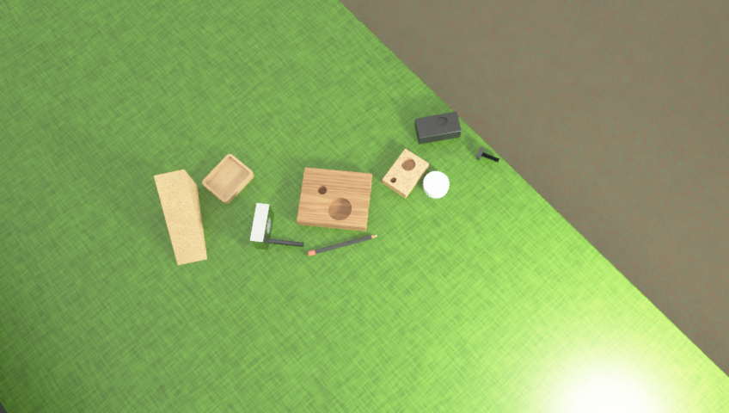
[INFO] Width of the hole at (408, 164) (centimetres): 2.5
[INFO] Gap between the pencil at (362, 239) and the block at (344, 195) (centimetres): 1.0
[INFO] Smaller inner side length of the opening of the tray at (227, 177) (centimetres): 5.3
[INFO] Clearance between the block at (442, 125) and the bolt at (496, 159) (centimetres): 4.3
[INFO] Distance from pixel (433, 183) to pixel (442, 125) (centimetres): 11.1
